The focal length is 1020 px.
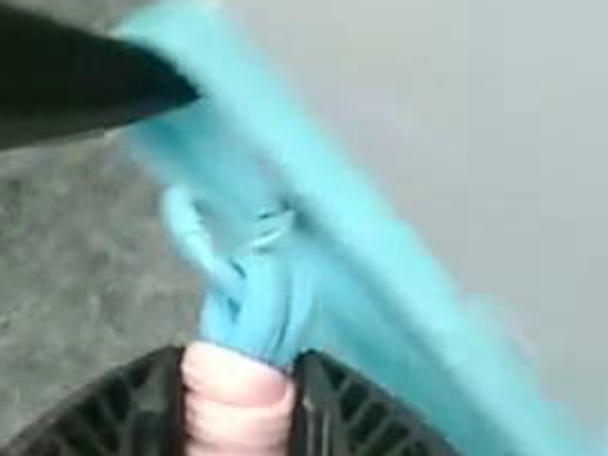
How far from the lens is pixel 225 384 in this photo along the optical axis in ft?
0.419

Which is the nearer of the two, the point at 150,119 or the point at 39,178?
the point at 150,119

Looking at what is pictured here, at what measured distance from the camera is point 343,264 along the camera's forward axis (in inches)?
6.42

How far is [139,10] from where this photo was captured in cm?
26.1

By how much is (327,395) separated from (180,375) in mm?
19

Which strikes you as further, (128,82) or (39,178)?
(39,178)

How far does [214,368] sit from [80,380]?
5.22 inches

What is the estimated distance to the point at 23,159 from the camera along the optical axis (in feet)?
0.831

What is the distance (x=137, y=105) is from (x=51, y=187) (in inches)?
4.29

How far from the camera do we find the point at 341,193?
16.1 cm

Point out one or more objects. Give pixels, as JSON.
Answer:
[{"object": "pouch", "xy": [556, 87]}]

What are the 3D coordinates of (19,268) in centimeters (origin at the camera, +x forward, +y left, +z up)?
(25.2, 7.0, -1.0)

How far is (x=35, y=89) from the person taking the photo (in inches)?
5.38

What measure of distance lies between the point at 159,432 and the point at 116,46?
62mm

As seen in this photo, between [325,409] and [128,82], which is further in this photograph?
[128,82]

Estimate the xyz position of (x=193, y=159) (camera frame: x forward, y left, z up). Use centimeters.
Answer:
(16.9, 1.8, 1.1)

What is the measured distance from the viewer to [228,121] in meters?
0.161

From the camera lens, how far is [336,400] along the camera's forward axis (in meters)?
0.123
